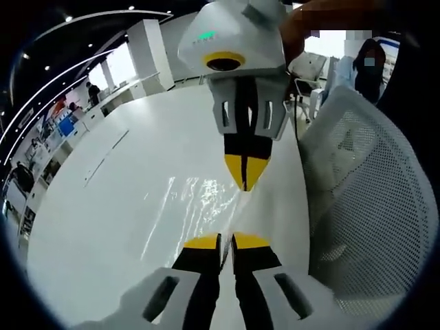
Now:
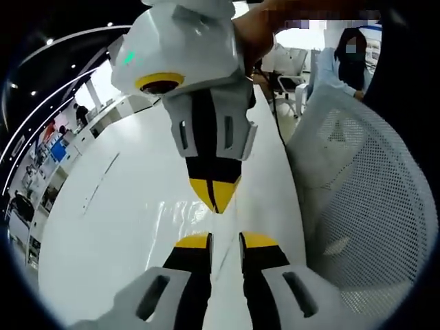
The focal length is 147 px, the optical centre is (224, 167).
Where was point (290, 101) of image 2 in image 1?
[304, 105]
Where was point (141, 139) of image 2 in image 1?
[153, 119]
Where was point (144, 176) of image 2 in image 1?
[152, 153]
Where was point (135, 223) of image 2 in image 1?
[137, 198]
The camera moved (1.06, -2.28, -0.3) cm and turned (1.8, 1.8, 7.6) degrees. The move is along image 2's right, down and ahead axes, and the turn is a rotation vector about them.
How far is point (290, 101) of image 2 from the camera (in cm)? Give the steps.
In image 1: (304, 105)
Lens distortion: too large to triangulate
Depth by eye ≈ 187.9 cm
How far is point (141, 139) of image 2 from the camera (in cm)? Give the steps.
In image 1: (153, 119)
Lens distortion: too large to triangulate
Depth by eye ≈ 49.6 cm
